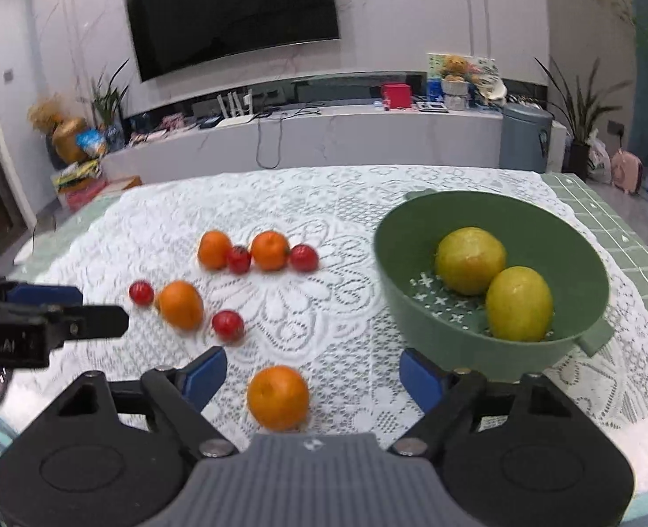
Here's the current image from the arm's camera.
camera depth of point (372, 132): 151.0 cm
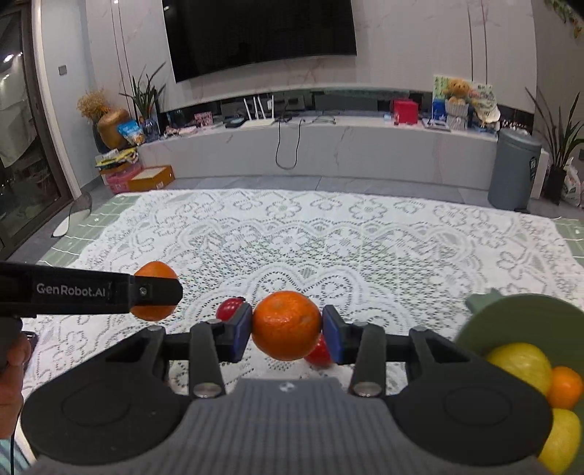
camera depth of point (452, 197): 123.1 cm
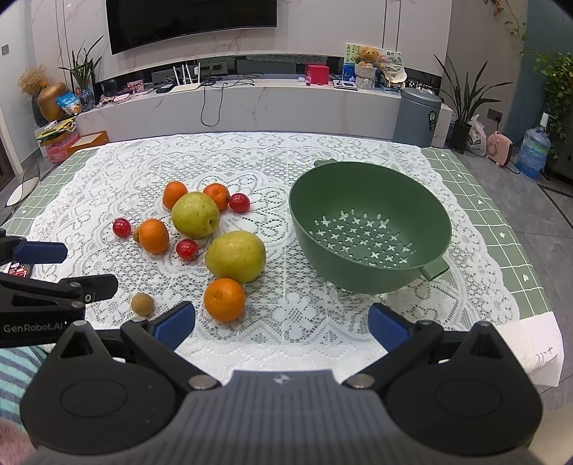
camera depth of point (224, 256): 28.1 cm
